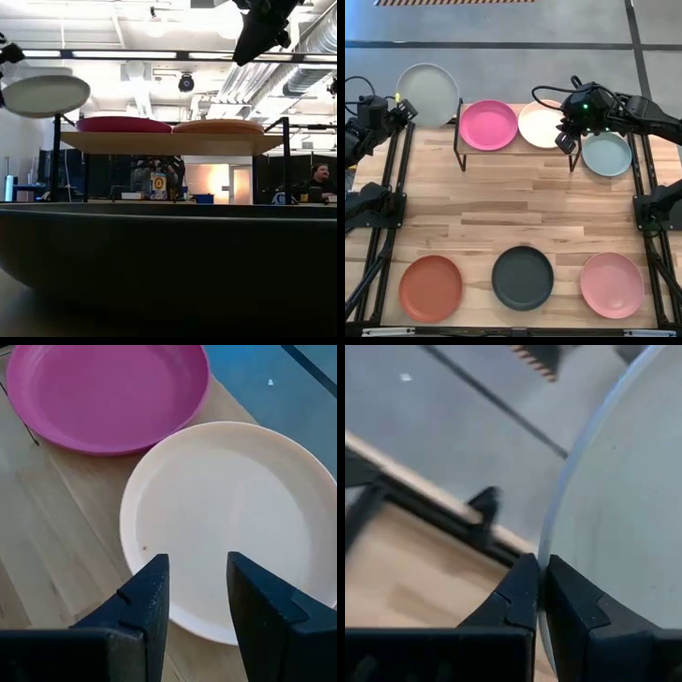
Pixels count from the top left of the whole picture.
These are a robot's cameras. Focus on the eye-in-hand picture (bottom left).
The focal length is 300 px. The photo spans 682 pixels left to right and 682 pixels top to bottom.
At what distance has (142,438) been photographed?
284 mm

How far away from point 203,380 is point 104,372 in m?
0.105

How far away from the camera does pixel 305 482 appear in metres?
0.265

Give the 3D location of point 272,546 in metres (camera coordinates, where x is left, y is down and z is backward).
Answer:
(-0.090, 0.029, -0.260)

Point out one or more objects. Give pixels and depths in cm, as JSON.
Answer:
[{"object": "peach plate", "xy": [240, 523], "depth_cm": 26.7}]

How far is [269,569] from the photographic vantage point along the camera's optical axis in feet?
0.826

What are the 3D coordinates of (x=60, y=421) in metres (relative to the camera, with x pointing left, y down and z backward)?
(0.104, -0.088, -0.289)

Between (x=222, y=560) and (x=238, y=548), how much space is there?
1.8 centimetres

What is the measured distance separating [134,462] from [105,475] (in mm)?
30

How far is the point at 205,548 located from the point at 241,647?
0.556 ft

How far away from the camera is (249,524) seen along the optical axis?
0.876 feet

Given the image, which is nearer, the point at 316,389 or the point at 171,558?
the point at 171,558

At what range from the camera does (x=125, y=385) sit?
12.26 inches

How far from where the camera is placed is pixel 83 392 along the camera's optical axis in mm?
306

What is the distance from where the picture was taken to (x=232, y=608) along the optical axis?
0.095 meters

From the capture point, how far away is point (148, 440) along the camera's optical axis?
0.922 feet

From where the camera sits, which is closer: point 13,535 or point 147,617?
point 147,617

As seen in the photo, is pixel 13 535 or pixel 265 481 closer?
pixel 265 481
